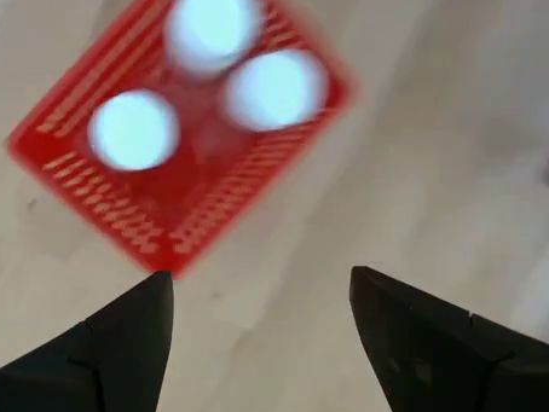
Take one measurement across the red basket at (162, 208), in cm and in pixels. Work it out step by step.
Real span ≈ 14.1 cm
Edges: (101, 35), (262, 188)
Span in pixels = √((262 − 101)² + (188 − 35)²) = 222 px
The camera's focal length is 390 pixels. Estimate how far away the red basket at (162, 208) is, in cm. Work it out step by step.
Depth = focal length × real span / span in pixels = 390 × 14.1 / 222 = 24.8 cm
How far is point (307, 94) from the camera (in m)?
0.192
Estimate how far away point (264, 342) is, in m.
0.294
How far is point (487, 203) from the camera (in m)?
0.303
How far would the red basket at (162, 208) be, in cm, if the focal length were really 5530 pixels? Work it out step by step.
Depth = focal length × real span / span in pixels = 5530 × 14.1 / 222 = 351.2 cm
